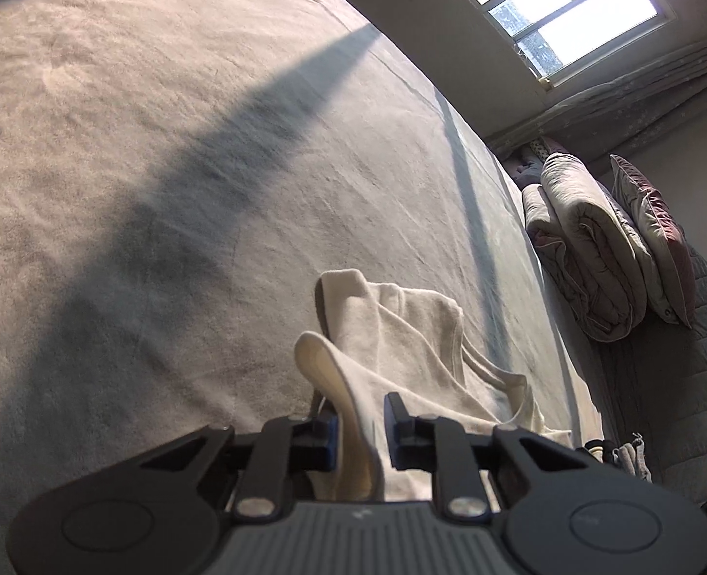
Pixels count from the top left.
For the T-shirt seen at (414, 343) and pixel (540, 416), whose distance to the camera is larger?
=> pixel (540, 416)
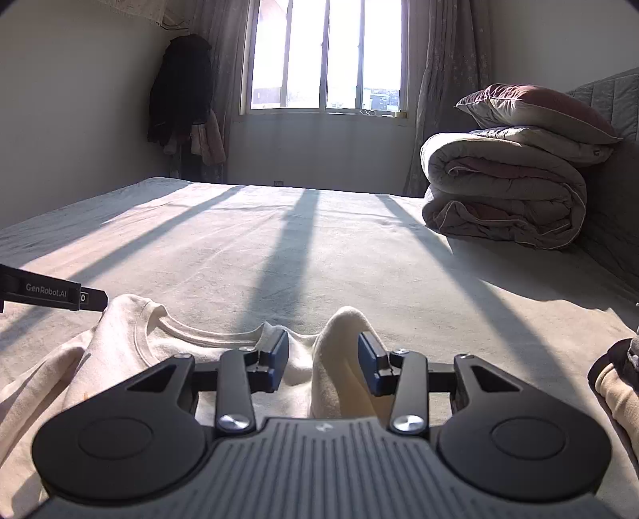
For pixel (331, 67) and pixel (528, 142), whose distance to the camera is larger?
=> pixel (331, 67)
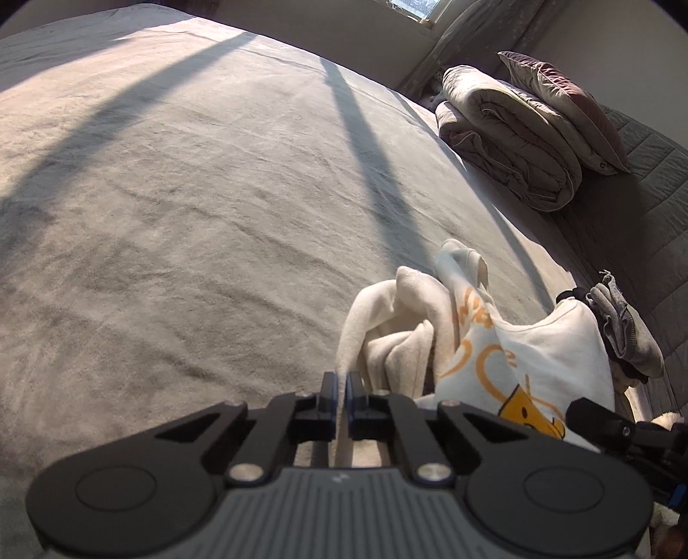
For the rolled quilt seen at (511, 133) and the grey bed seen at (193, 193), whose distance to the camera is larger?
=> the rolled quilt
